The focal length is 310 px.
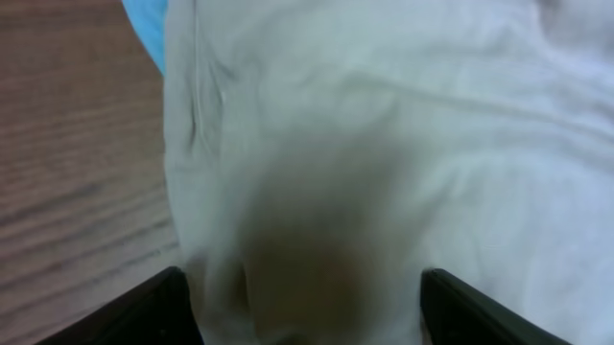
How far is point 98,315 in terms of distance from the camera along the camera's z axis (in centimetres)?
6.2

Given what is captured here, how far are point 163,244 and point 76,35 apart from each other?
11.1 cm

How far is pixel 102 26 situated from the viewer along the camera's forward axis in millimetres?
154

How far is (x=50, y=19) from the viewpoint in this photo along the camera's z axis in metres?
0.15

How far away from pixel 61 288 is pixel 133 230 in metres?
0.04

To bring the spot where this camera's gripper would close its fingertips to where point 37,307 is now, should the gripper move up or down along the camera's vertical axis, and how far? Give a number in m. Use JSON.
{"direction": "down", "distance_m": 0.021}

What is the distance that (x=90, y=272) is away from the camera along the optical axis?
0.13 meters

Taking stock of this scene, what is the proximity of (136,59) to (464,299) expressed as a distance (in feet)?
0.55

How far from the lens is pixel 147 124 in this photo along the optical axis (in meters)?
0.15

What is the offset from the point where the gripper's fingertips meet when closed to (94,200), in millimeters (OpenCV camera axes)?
(-93, -22, 42)

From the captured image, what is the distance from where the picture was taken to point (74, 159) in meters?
0.14

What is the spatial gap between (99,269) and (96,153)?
5.2 centimetres

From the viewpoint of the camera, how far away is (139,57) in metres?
0.15

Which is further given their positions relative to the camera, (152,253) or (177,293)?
(152,253)

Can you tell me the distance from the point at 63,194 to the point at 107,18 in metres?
0.09

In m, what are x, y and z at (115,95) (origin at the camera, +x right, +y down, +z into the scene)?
(-0.090, -0.036, 0.148)

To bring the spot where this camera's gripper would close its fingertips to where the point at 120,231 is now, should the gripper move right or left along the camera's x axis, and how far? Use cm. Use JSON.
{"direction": "left", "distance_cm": 8.1}

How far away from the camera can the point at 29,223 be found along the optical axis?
131 millimetres

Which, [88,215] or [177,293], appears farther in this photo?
[88,215]

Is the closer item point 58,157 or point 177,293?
point 177,293

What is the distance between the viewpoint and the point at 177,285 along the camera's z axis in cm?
9.0

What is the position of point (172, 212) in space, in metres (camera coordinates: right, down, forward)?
(-0.060, 0.019, 0.140)

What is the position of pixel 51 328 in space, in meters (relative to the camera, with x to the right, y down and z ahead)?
(-0.102, 0.064, 0.125)

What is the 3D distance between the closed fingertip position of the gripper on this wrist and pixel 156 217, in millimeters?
82

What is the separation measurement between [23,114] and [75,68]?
0.03m
